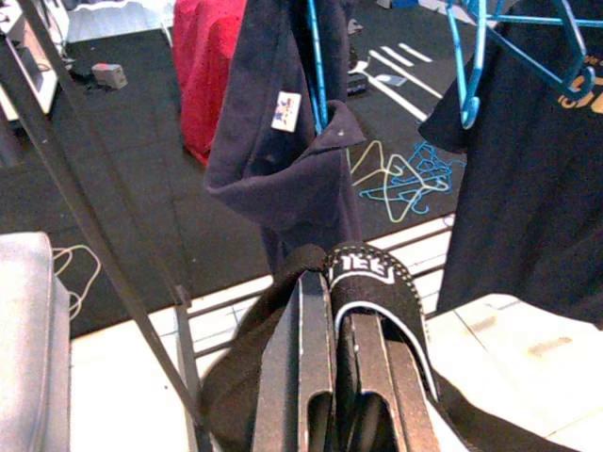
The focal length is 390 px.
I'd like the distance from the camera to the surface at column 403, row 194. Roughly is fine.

Approximately 1.41 m.

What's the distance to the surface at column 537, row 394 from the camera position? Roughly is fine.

The camera is 0.89 m from the surface at column 537, row 394.

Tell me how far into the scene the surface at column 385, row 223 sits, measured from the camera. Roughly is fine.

Maybe 1.30 m.

